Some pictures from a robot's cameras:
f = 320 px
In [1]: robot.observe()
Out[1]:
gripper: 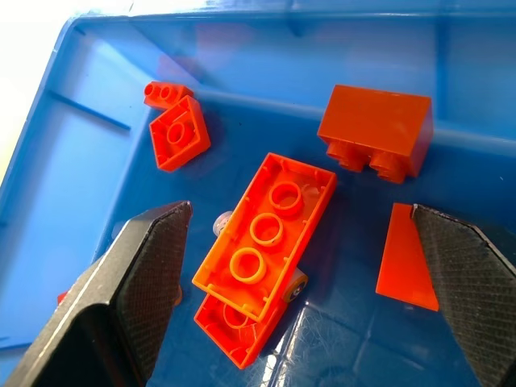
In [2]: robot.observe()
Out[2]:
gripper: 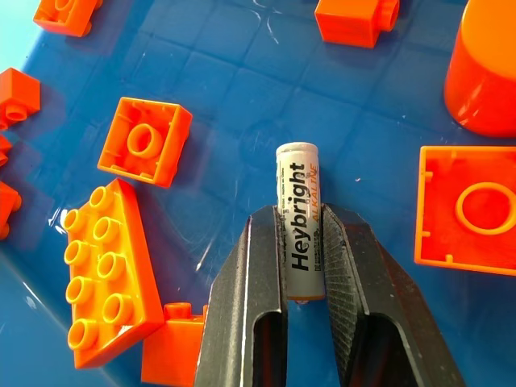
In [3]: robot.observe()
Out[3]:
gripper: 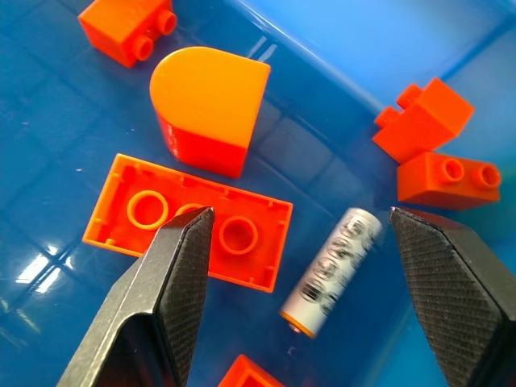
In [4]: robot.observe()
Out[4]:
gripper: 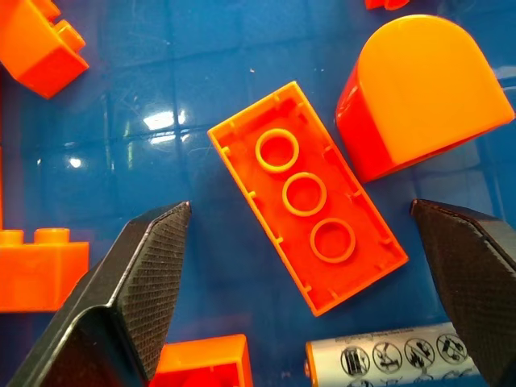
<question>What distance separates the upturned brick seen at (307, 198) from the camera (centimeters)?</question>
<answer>Approximately 9.9 centimetres.</answer>
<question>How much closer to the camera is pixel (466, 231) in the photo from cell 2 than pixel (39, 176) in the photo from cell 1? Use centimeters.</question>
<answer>8.6 centimetres.</answer>
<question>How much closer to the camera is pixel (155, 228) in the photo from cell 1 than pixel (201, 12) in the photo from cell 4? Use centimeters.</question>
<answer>4.7 centimetres.</answer>
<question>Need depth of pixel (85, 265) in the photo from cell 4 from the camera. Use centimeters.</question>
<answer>Approximately 10.5 centimetres.</answer>
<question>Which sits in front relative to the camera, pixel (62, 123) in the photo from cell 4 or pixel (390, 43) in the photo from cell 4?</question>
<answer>Pixel (390, 43) in the photo from cell 4.</answer>
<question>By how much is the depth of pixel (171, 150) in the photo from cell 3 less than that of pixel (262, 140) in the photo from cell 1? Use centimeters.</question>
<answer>3.6 centimetres.</answer>
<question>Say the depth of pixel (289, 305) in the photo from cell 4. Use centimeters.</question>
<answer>Approximately 10.3 centimetres.</answer>
